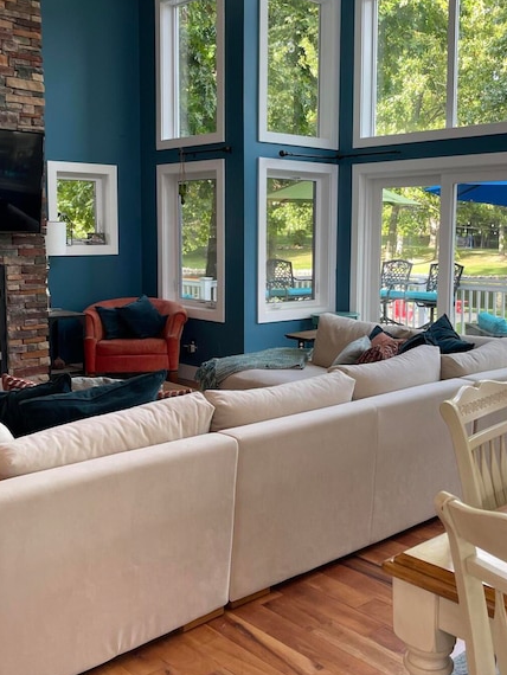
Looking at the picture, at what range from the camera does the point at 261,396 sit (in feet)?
9.47

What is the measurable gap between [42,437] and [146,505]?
0.39 meters

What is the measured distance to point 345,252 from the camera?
7.25 meters

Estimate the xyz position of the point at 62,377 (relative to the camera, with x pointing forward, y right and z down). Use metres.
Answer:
(2.72, -0.70, 0.14)

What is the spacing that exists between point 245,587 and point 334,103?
17.8ft

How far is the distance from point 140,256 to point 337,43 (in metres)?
2.99

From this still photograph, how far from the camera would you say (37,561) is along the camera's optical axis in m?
2.17

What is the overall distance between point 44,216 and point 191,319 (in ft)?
5.60

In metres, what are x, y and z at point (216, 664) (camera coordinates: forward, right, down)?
(2.48, -0.12, 1.07)

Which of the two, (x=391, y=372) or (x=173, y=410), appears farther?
(x=391, y=372)

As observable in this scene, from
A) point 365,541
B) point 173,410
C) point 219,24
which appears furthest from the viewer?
point 219,24

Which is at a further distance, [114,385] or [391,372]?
[391,372]

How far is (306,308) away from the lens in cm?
723

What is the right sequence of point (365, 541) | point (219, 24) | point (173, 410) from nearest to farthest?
point (173, 410) → point (365, 541) → point (219, 24)

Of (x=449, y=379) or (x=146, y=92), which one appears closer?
(x=449, y=379)

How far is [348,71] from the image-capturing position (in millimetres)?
6969

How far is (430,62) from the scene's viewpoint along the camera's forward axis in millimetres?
6426

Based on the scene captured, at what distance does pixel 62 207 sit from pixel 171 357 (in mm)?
1902

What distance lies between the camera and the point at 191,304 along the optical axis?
294 inches

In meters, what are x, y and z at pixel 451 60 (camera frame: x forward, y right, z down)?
(6.19, 1.73, -2.40)

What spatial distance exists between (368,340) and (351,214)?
109 inches

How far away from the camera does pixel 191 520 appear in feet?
8.30

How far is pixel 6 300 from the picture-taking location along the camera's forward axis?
6.34m
